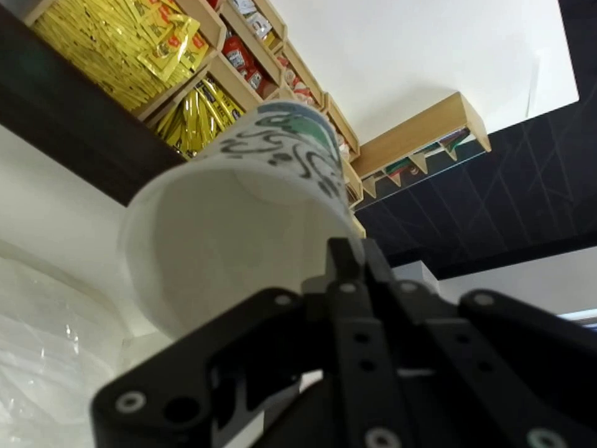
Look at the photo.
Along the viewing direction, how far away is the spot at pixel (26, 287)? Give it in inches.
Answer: 9.7 inches
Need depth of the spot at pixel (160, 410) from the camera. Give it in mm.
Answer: 82 millimetres
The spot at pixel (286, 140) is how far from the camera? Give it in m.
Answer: 0.171 metres
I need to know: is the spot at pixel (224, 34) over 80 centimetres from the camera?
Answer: nope
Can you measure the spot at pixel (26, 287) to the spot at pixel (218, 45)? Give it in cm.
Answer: 40.4 centimetres
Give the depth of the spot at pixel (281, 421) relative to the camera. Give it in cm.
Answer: 8.4 centimetres
